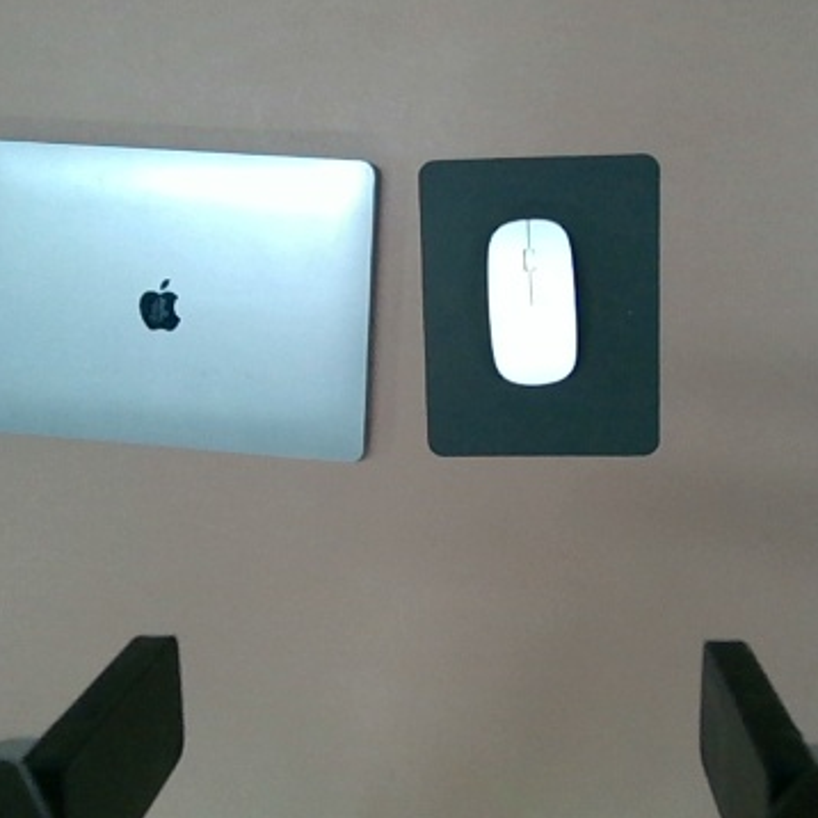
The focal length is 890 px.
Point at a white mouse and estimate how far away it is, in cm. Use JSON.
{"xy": [531, 263], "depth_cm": 59.3}
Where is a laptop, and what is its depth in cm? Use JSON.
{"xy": [156, 295], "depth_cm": 62.7}
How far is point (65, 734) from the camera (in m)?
0.117
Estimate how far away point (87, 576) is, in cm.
67.0
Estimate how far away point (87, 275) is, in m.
0.629
